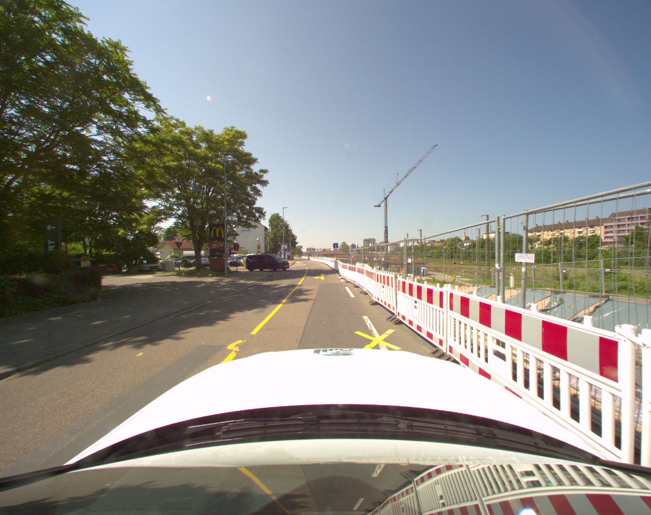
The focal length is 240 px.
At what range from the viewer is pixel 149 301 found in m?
8.97

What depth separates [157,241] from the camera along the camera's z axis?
27855mm

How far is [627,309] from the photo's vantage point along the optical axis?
9672 millimetres

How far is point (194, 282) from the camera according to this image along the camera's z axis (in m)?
15.4

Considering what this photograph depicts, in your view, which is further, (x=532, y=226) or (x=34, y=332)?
(x=34, y=332)

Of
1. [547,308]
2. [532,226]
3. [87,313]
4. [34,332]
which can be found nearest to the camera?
[532,226]

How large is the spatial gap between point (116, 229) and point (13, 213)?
358 centimetres

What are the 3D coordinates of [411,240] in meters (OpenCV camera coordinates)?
(2.01, -0.39, 6.05)

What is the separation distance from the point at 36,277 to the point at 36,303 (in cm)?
71

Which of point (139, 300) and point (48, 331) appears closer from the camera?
point (48, 331)

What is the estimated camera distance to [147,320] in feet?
21.0

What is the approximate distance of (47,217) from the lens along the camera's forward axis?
10.5 metres

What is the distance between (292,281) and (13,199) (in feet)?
41.1

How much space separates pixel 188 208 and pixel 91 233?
11.5 meters

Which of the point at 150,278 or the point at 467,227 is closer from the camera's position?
the point at 467,227

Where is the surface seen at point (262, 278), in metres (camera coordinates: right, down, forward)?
(-5.31, 1.72, 19.16)

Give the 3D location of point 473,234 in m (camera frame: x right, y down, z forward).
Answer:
(2.09, -0.31, 3.55)

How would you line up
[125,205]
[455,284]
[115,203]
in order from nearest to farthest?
[115,203] < [125,205] < [455,284]

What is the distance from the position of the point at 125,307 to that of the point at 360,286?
8593 mm

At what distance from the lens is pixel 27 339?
4.82 m

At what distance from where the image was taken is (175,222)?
19953mm

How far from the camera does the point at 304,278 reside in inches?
716

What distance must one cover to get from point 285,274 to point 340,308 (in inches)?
617
